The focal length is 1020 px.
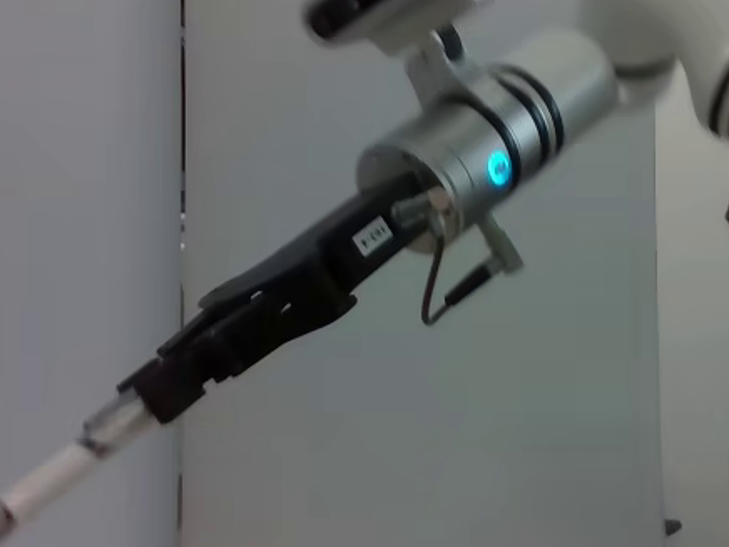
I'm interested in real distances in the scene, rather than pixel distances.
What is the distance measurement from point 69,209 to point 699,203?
7.043 feet

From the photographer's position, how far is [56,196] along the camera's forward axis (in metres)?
0.692

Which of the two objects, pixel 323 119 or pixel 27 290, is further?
pixel 323 119

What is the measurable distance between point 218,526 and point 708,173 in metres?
2.039

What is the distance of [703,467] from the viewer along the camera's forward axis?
8.234 ft

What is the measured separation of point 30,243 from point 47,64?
121 mm

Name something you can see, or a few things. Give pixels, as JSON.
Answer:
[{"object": "white pen", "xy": [22, 500]}]

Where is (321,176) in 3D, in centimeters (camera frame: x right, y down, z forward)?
(-3.5, -8.0, 84.4)

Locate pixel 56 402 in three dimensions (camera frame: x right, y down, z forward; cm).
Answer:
(-20.5, 8.6, 68.9)

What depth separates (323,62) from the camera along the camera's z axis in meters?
0.847

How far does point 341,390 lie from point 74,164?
0.904ft

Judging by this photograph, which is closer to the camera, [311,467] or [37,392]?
[37,392]

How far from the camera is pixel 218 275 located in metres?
0.867

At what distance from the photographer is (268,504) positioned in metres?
0.847

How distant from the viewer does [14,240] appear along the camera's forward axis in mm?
647

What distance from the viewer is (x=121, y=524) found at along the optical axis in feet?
2.545

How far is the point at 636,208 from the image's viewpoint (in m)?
0.772

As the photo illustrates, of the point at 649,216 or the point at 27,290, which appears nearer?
the point at 27,290
